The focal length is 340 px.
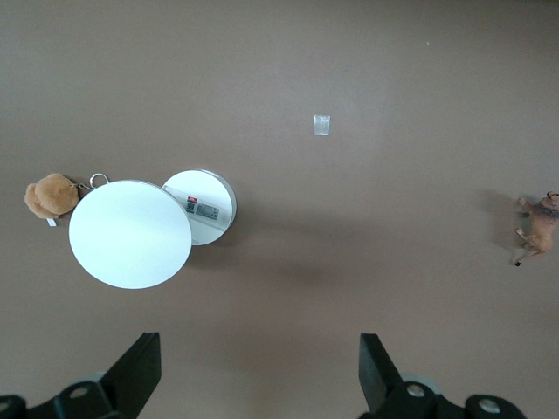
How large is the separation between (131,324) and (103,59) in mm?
442

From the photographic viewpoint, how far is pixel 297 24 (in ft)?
1.637

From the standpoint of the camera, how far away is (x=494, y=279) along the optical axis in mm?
562

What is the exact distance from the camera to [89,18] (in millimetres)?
506

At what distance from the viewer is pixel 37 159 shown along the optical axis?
1.801ft

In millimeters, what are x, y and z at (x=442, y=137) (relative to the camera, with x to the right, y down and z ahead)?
(248, -118, 522)

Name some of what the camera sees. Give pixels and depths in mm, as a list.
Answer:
- lion statue (540, 227): 510 mm

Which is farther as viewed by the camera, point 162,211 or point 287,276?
point 287,276

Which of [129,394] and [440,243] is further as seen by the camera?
[440,243]

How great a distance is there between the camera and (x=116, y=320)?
59.8 cm

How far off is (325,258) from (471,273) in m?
0.245

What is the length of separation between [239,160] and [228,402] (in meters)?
0.445

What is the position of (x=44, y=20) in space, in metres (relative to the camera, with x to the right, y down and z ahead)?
(-0.359, -0.292, 0.509)

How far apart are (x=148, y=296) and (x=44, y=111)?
13.53 inches

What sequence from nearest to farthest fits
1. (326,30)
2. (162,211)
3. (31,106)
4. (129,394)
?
(129,394) → (162,211) → (326,30) → (31,106)

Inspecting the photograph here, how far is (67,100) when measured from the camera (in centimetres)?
53.0

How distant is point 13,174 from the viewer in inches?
21.86

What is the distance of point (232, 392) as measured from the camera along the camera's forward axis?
2.026 feet
